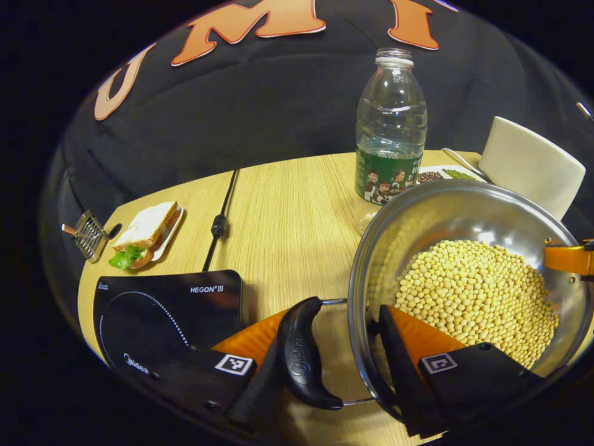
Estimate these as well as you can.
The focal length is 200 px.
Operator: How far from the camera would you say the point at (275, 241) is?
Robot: The point at (275, 241) sits 23.9 centimetres from the camera.
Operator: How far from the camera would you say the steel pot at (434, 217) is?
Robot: The steel pot at (434, 217) sits 15.9 centimetres from the camera.
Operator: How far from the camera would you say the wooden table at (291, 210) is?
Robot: The wooden table at (291, 210) sits 27.8 centimetres from the camera.
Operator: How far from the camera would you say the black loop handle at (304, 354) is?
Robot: The black loop handle at (304, 354) sits 8.1 centimetres from the camera.
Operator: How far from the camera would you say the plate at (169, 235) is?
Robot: The plate at (169, 235) sits 27.0 centimetres from the camera.
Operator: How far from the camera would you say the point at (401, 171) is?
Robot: The point at (401, 171) sits 14.9 centimetres from the camera.
